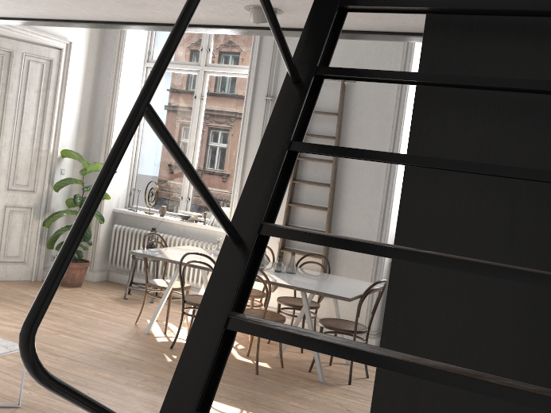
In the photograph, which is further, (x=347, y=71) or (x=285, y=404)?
(x=285, y=404)

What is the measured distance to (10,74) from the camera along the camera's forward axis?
7.86 meters

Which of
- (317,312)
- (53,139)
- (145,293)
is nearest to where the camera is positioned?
(145,293)

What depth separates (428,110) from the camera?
2.05 meters

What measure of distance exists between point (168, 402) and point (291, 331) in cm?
31

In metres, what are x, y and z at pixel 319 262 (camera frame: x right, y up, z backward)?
(0.47, -0.60, -7.70)

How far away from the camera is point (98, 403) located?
4.18ft

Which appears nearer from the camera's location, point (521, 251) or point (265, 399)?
point (521, 251)

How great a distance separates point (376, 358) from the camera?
1.49 metres

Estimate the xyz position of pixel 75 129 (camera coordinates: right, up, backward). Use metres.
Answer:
(-2.51, 0.96, -8.66)

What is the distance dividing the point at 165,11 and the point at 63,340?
12.0 ft

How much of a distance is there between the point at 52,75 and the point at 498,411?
733cm

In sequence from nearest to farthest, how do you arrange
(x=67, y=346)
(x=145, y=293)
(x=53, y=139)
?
(x=67, y=346) → (x=145, y=293) → (x=53, y=139)

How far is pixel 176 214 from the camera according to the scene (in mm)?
8981

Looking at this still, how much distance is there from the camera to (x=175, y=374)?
1.60 metres

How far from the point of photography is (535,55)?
6.37 ft

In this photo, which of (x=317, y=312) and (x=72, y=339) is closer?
(x=72, y=339)

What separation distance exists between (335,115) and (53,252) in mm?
3906

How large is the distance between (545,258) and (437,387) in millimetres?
470

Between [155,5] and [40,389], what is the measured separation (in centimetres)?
292

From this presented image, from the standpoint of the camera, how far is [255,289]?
7.47 meters

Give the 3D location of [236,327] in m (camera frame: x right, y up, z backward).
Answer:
(-0.09, -0.28, -1.62)

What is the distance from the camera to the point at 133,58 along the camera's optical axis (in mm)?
8945
